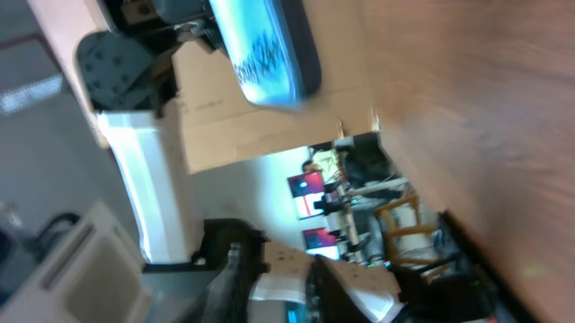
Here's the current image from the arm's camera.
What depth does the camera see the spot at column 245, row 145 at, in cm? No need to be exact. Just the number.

89

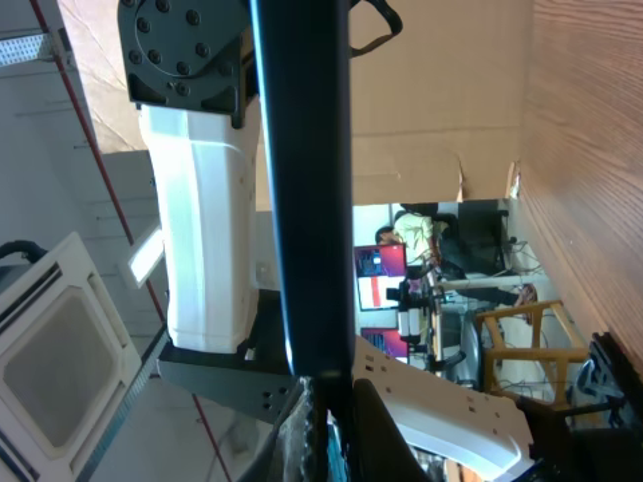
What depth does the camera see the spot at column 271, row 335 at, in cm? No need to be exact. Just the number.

36

